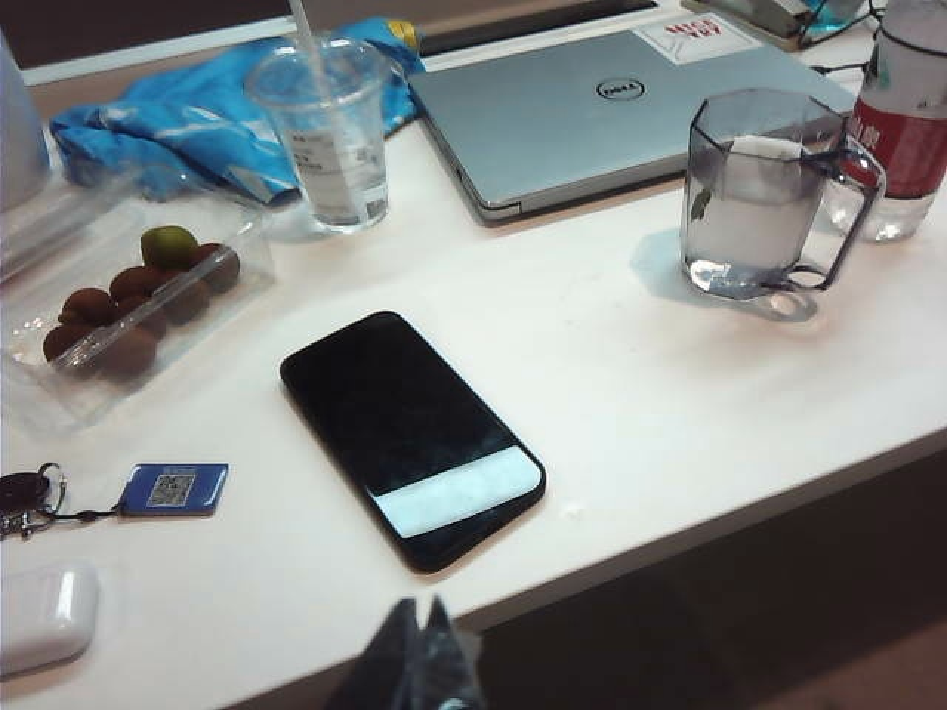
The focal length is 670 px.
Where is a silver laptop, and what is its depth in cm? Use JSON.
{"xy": [551, 126], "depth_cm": 54.5}
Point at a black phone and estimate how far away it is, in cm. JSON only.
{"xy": [435, 465], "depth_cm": 34.2}
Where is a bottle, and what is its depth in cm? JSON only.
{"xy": [898, 117], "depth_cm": 39.6}
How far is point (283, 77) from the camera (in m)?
0.435
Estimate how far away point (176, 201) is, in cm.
54.0
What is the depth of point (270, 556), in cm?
32.3
